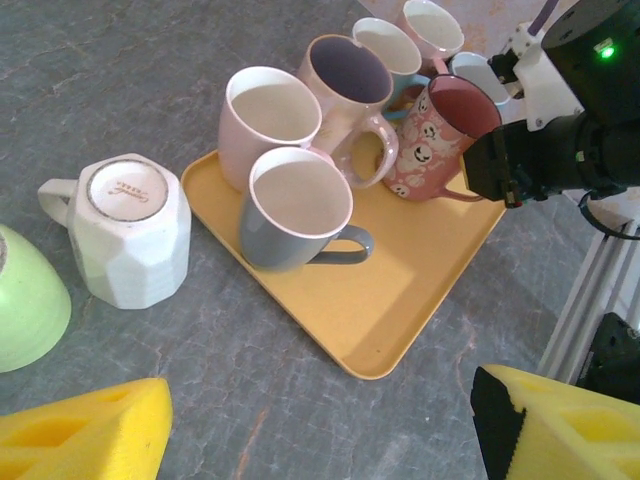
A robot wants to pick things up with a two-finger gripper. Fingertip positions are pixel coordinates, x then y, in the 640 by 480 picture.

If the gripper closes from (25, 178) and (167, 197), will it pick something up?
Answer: No

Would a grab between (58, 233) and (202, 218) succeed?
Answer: Yes

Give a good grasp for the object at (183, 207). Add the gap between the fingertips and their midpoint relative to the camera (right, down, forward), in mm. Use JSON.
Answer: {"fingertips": [[56, 232], [203, 221]], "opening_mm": 90, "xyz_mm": [-120, -10, 262]}

